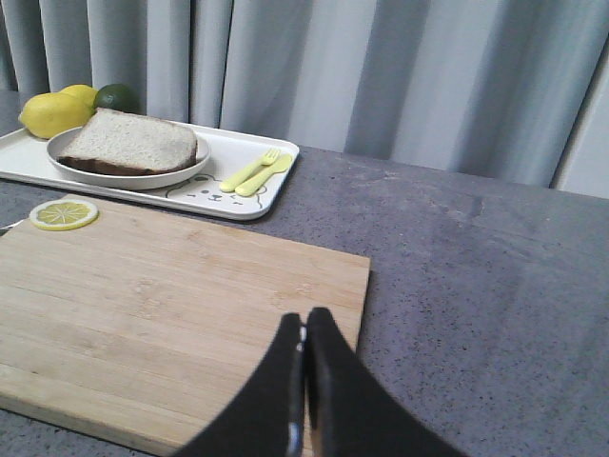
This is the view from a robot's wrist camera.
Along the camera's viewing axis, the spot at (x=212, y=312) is 36cm out.
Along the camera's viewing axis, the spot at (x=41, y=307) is 35cm out.
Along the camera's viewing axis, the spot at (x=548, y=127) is 71cm out.
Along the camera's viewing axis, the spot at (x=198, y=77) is 78cm out.
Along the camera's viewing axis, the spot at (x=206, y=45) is 75cm out.
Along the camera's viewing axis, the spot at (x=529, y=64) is 70cm out.
